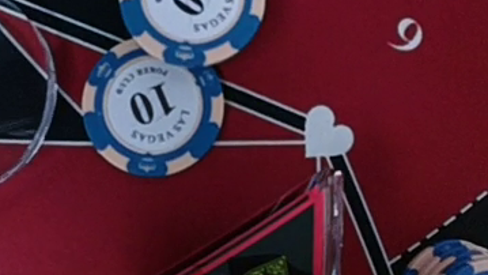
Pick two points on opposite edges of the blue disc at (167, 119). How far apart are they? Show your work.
Physical size ≈ 3.9 cm
Opposite edges: (84, 90), (216, 137)
Apparent size = √((216 − 84)² + (137 − 90)²) = 140 px
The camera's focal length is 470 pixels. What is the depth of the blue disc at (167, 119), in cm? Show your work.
Depth = focal length × physical size ÷ apparent size = 470 × 3.9 ÷ 140 = 13.1 cm
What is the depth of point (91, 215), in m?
0.128
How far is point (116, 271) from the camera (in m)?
0.126
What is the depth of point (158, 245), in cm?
12.7
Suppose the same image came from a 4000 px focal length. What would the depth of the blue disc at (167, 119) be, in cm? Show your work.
Depth = focal length × physical size ÷ apparent size = 4000 × 3.9 ÷ 140 = 111.4 cm
